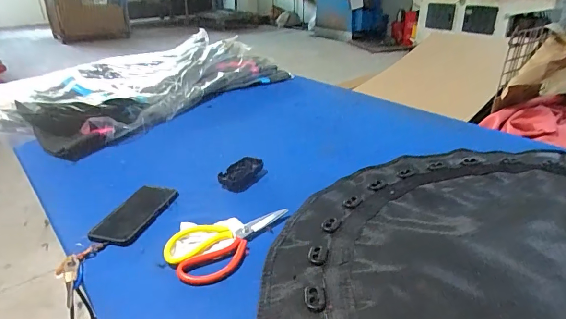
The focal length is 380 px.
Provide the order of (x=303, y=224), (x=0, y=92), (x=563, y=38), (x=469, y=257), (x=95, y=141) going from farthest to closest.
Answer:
(x=563, y=38), (x=0, y=92), (x=95, y=141), (x=303, y=224), (x=469, y=257)

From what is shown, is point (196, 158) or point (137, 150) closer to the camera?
point (137, 150)

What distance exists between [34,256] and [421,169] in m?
1.78

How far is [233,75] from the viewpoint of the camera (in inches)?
55.77

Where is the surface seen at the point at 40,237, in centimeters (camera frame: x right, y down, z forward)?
(-117.1, 37.4, 181.9)

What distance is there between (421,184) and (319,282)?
350 mm

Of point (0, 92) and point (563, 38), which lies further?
point (563, 38)

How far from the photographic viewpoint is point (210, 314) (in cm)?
51.0

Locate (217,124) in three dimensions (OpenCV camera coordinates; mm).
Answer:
(-222, -117, 1269)

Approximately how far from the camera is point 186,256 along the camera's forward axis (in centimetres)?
55.2

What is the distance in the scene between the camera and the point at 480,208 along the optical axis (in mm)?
660

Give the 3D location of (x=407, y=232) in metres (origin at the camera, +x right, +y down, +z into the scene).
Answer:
(0.201, 0.117, 0.605)

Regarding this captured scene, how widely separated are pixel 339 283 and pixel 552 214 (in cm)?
40.0

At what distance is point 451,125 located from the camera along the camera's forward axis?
106.6 cm

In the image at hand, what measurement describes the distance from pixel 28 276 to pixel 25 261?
5.13 inches

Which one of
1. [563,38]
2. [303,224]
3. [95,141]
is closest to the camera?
[303,224]

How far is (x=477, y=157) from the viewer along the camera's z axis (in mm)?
854

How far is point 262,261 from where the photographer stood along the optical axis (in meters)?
0.56

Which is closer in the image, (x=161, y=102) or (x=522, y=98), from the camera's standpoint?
(x=161, y=102)

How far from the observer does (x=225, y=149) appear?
129.0 cm

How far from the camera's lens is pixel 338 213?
0.66 m

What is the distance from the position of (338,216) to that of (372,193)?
4.41 inches

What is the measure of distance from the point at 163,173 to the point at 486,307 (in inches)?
37.39
